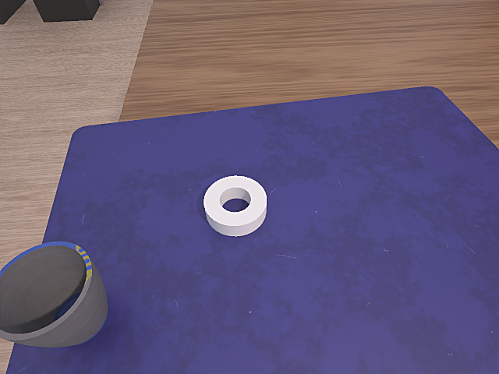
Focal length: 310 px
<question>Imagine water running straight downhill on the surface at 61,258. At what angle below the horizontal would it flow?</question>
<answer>~84 degrees</answer>
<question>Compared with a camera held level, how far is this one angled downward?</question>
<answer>~50 degrees</answer>
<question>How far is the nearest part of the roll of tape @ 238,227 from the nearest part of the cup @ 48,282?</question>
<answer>~0.107 meters</answer>
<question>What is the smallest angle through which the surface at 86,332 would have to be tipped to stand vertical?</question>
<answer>~13 degrees</answer>
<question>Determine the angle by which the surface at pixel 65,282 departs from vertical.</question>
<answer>~14 degrees</answer>
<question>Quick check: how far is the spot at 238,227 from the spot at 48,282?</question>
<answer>~0.163 meters</answer>
